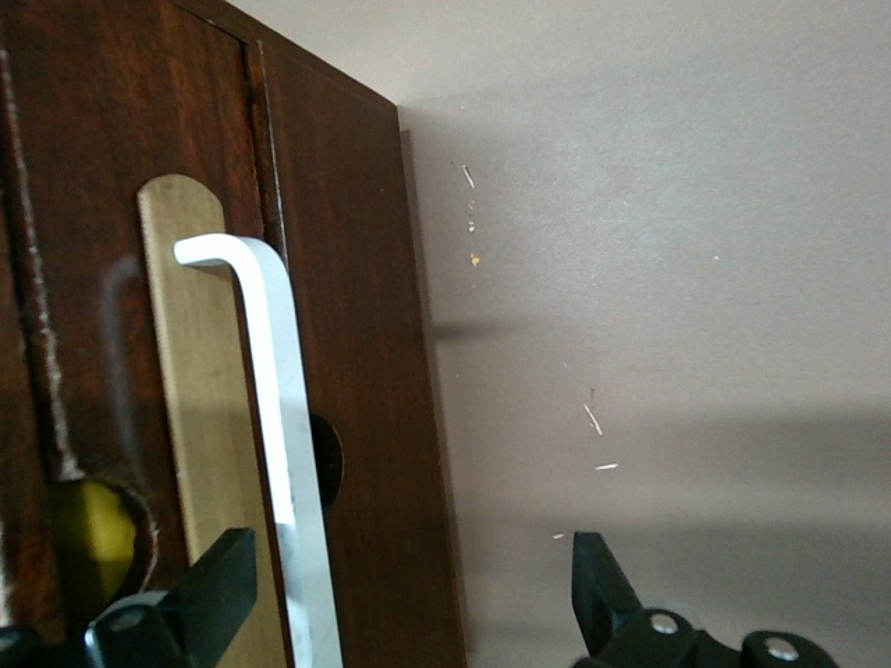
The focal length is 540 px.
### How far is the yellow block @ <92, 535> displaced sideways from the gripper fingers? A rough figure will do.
0.08 meters to the left

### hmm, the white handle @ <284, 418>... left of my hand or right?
left

